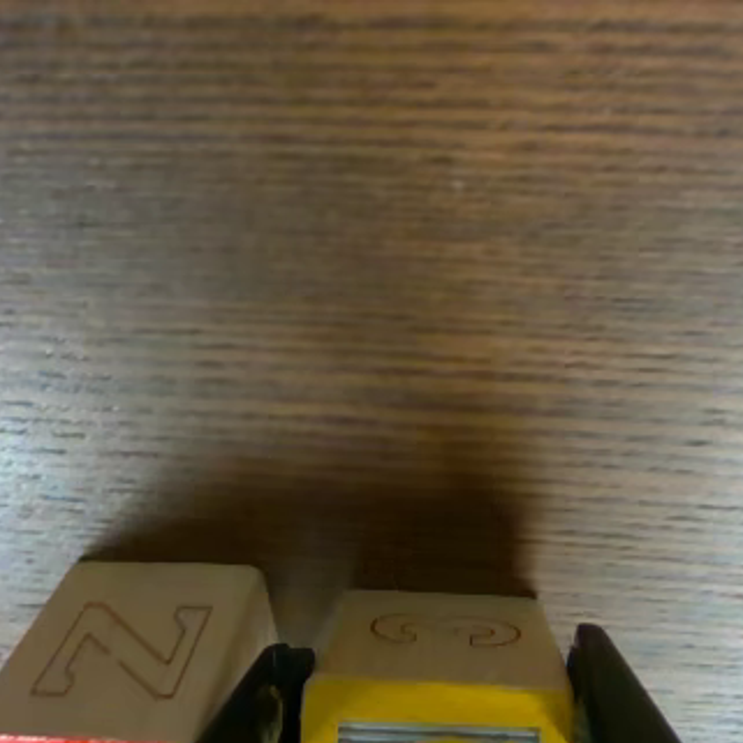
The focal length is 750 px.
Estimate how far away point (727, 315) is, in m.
0.085
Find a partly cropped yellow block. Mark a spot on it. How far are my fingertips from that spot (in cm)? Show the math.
Where the fingertips would meet: at (411, 683), depth: about 9.5 cm
Partly cropped yellow block: at (440, 686), depth: about 8.2 cm
Ahead = object depth - fingertip depth = 8.2 - 9.5 = -1.3 cm
Right of the fingertips: about 0.3 cm
Down from the fingertips: about -0.4 cm
Distance = sqrt(ahead^2 + right^2 + down^2) = sqrt((-1.3)^2 + 0.3^2 + (-0.4)^2) = 1.4 cm
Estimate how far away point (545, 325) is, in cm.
8.8
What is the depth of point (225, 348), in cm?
9.3
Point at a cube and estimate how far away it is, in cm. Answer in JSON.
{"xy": [146, 637], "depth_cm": 10.0}
